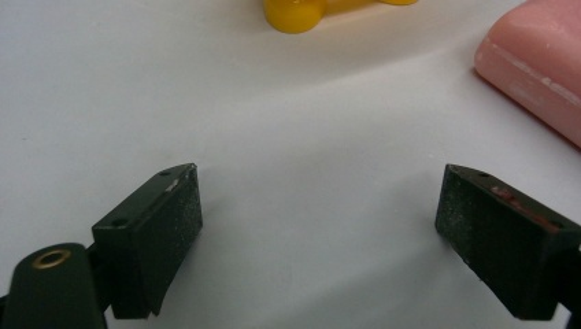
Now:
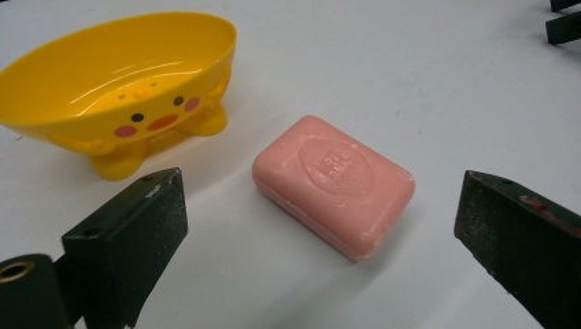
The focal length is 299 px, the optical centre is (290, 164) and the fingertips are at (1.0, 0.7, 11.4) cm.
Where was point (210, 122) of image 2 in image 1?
out of view
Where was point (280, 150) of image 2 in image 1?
[550, 5]
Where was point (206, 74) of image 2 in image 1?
out of view
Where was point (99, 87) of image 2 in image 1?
out of view
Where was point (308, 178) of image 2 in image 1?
out of view
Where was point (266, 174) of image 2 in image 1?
[521, 36]
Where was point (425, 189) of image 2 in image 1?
out of view
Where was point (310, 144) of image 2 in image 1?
out of view
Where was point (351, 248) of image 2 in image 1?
out of view
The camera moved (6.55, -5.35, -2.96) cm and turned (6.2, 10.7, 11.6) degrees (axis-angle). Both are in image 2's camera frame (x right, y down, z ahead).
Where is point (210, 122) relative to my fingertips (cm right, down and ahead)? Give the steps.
In image 1: out of view, so can't triangulate
Estimated depth ≈ 19.5 cm
Right of the camera = (x − centre x) × depth / focal length = (210 − 290) × 19.5 / 299 = -5.2 cm
Down from the camera = (y − centre y) × depth / focal length = (122 − 164) × 19.5 / 299 = -2.7 cm
From the fingertips = (right, down, depth) − fingertips = (-5.2, -2.7, 19.5) − (1.0, 0.7, 11.4) = (-6.2, -3.4, 8.1) cm
If I closed now, would that point be between the fingertips? no
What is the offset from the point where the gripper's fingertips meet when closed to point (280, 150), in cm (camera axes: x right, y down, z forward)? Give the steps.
In image 1: (550, 5)
Lens distortion: small
With the camera's turn undone = (550, 5) rotated by (-6.2, -10.7, -11.6) degrees = (428, 24)
Disparity in x = 428 − 280 = 148 px
Pixels from centre = 428 − 290 = 138 px
Depth = (focal length × move right − pixels from centre × move ahead) / disparity = (299 × 6.55 − 138 × (-2.96)) / 148 = (1958.45 − (-408.48)) / 148 = 2366.93 / 148 = 16.0 cm
Right of the camera = (x − centre x) × depth / focal length = (280 − 290) × 16.0 / 299 = -0.5 cm
Down from the camera = (y − centre y) × depth / focal length = (150 − 164) × 16.0 / 299 = -0.7 cm
From the fingertips = (right, down, depth) − fingertips = (-0.5, -0.7, 16.0) − (1.0, 0.7, 11.4) = (-1.5, -1.4, 4.6) cm
If I closed now, would that point be between the fingertips? no
